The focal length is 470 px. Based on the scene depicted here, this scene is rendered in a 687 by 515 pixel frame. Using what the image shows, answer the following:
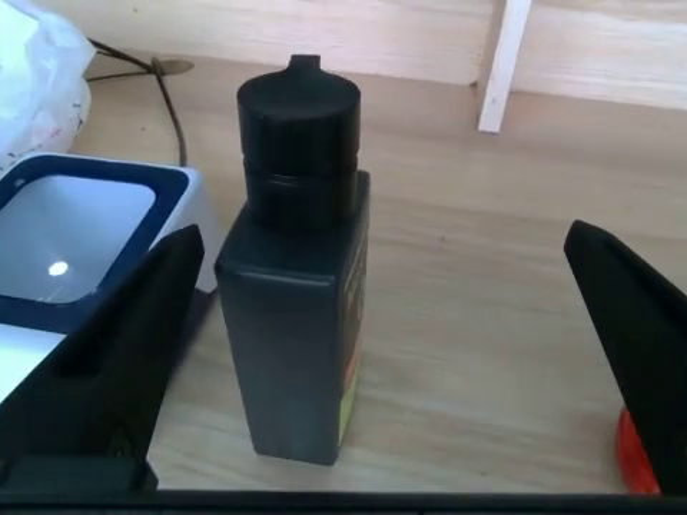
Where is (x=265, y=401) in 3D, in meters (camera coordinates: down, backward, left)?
(0.048, -0.157, 0.026)

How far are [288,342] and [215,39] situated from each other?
0.482 meters

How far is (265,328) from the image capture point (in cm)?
13.1

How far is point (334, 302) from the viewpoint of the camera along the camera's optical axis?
12.2 cm

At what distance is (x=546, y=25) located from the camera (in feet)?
1.402

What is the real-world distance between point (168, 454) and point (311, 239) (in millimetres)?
126

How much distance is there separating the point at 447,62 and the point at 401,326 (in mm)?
333

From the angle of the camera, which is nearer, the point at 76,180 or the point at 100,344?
the point at 100,344

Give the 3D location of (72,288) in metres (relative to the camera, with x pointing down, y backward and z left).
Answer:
(0.012, -0.177, 0.101)

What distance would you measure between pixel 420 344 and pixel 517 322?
0.179ft

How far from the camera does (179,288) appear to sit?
0.348 feet

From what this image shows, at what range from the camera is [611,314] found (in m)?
0.102

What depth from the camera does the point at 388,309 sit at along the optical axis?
25.1 centimetres

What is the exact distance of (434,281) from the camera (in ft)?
0.877

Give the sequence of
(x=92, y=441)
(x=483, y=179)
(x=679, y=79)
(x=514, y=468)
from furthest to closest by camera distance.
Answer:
1. (x=679, y=79)
2. (x=483, y=179)
3. (x=514, y=468)
4. (x=92, y=441)

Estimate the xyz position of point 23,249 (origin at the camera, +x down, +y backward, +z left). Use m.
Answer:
(-0.003, -0.192, 0.130)

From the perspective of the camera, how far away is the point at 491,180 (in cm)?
34.4

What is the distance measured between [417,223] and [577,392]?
13.9 centimetres

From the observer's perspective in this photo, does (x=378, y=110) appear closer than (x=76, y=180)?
No

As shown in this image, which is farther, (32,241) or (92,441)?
(32,241)

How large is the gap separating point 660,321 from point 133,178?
20.8cm

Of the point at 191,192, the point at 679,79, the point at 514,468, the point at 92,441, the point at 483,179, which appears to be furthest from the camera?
the point at 679,79

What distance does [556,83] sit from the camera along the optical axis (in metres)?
0.453
